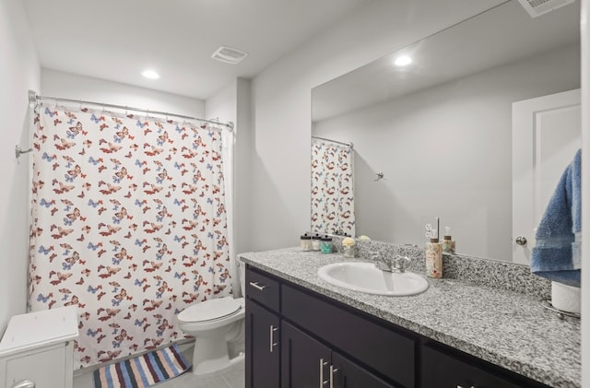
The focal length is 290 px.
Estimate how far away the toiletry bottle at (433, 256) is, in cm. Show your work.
Endpoints: (433, 238), (434, 278)
Real span ≈ 18.1 cm
Apparent span = sqrt((434 - 433)^2 + (278 - 238)^2) = 40 px
Distance from the camera = focal length * real span / apparent span = 290 * 18.1 / 40 = 131.2 cm
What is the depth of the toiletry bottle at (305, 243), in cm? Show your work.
Endpoints: (305, 233), (306, 251)
Real span ≈ 12.1 cm
Apparent span = sqrt((306 - 305)^2 + (251 - 233)^2) = 18 px
Distance from the camera = focal length * real span / apparent span = 290 * 12.1 / 18 = 194.9 cm
